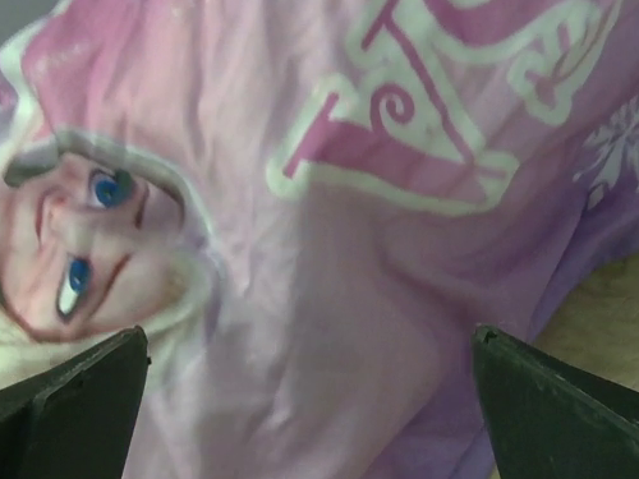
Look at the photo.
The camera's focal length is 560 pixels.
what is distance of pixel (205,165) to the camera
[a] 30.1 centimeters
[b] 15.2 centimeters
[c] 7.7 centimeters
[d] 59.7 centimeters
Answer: [b] 15.2 centimeters
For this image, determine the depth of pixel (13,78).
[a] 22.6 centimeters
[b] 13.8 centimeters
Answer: [a] 22.6 centimeters
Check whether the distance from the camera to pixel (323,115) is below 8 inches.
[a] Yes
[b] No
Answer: [a] Yes
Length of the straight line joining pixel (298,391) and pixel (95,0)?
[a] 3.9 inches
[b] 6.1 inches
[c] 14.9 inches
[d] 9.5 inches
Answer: [b] 6.1 inches
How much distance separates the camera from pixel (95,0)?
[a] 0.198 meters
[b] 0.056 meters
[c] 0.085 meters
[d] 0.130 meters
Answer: [a] 0.198 meters
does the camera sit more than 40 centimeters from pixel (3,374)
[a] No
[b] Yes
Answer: [a] No
